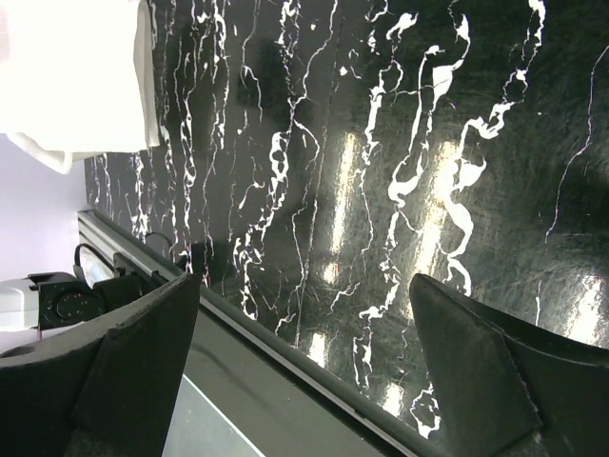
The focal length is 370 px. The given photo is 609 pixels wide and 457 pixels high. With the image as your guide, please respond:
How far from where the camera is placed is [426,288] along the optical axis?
13.0 cm

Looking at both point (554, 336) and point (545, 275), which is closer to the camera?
point (554, 336)

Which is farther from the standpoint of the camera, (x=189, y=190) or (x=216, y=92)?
(x=189, y=190)

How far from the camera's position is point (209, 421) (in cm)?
51.5

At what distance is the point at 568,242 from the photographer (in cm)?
20.1

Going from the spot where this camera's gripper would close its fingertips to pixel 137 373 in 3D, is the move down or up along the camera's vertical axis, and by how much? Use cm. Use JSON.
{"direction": "down", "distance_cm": 1.7}

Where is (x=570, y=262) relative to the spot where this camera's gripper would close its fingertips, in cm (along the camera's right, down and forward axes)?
(14.5, -0.3, 5.3)

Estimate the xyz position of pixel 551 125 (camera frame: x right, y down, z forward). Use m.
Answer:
(0.131, -0.058, 0.198)

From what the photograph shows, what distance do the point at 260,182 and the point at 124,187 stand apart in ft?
1.112

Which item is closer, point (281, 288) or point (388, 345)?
point (388, 345)

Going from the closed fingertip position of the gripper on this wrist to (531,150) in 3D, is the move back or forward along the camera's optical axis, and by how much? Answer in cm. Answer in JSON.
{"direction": "forward", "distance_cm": 5.7}

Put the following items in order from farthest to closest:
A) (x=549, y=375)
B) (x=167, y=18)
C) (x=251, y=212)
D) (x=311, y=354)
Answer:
(x=167, y=18) → (x=251, y=212) → (x=311, y=354) → (x=549, y=375)

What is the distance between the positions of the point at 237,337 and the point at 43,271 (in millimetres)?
587

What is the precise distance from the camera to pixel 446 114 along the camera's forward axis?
235 millimetres

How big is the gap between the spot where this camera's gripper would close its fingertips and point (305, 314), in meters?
0.212

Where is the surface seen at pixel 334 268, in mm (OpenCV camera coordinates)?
(22, 30, 319)

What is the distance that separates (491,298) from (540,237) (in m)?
0.049

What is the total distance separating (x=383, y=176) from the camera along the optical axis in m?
0.273

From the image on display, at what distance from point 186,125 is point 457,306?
16.27 inches

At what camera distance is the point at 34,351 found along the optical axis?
0.073 metres

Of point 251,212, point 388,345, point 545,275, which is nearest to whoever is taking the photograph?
point 545,275

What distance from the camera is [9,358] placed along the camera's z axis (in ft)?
0.221

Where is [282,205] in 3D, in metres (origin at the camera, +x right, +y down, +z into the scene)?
(-0.025, -0.026, 0.351)

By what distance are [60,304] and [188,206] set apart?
22.1cm

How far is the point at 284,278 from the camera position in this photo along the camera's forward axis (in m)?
0.365

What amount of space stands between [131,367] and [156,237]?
485 mm

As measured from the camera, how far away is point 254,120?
14.14 inches
